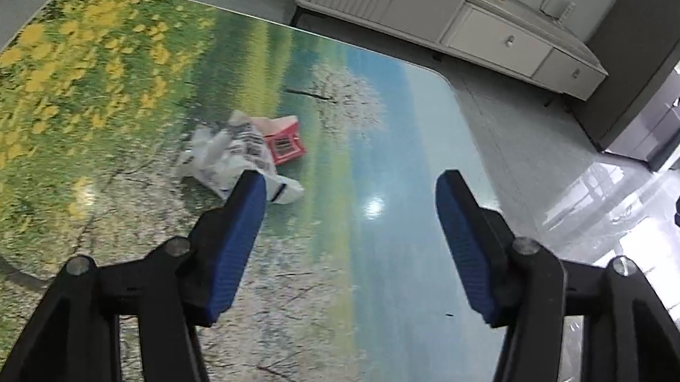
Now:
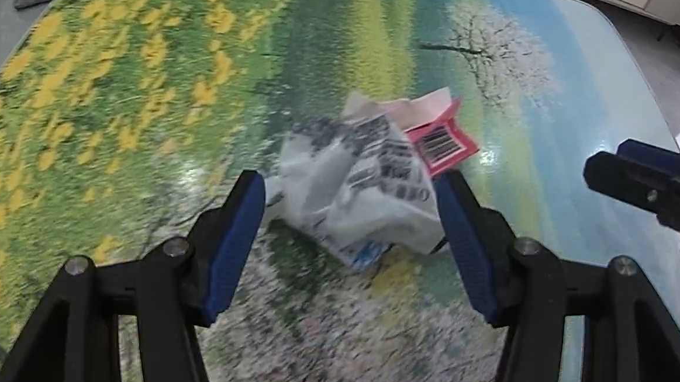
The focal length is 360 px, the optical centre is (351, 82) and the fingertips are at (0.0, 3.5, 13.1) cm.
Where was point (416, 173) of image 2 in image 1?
[263, 153]
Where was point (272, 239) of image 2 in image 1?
[183, 186]
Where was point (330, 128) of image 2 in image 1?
[221, 125]
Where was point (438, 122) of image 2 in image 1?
[284, 133]
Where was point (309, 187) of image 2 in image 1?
[206, 154]
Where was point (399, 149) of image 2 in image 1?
[255, 139]
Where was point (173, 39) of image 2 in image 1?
[127, 62]
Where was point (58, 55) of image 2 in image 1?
[43, 57]
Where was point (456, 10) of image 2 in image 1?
[319, 68]
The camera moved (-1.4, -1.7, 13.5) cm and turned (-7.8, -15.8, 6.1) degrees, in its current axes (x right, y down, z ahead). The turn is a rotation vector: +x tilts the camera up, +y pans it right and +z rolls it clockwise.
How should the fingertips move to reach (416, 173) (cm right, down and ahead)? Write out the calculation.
Match in image 1: (263, 153)
Lens distortion: small
With the camera's turn undone = (263, 153) rotated by (7.8, 15.8, -6.1) degrees = (370, 105)
Disparity in y = 105 - 173 = -68 px
Pixels from centre = 105 - 82 = 23 px
Depth = (focal length × move down - pixels from centre × move ahead) / disparity = (360 × (-1.7) - 23 × 13.5) / (-68) = (-612 - 310.5) / (-68) = -922.5 / (-68) = 13.6 cm
Right of the camera = (x - centre x) × depth / focal length = (416 - 351) × 13.6 / 360 = 2.5 cm
Down from the camera = (y - centre y) × depth / focal length = (173 - 82) × 13.6 / 360 = 3.4 cm
Offset = (right, down, depth) - fingertips = (2.5, 3.4, 13.6) - (0.0, 3.5, 13.1) = (2.5, -0.1, 0.5) cm
Between the fingers? maybe
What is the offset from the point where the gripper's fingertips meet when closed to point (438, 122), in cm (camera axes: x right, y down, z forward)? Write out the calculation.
Match in image 1: (284, 133)
Lens distortion: too large to triangulate
Depth by eye ≈ 17.2 cm
Right of the camera = (x - centre x) × depth / focal length = (438 - 351) × 17.2 / 360 = 4.2 cm
Down from the camera = (y - centre y) × depth / focal length = (122 - 82) × 17.2 / 360 = 1.9 cm
Offset = (right, down, depth) - fingertips = (4.2, 1.9, 17.2) - (0.0, 3.5, 13.1) = (4.2, -1.6, 4.1) cm
Between the fingers? no
